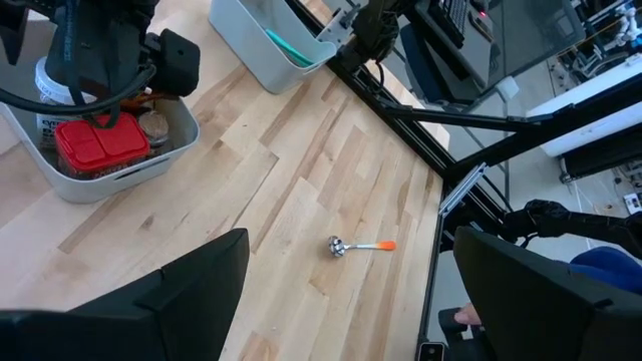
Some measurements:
Vertical direction from the tool axis to the white round tub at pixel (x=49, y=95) in wrist view: Up.
end effector lateral offset to the small white bin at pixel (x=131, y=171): Left: 201 millimeters.
forward reach from the jaw tips to the white round tub: 175 millimeters.
fingertips → the red lidded box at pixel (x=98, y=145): 279 millimeters.
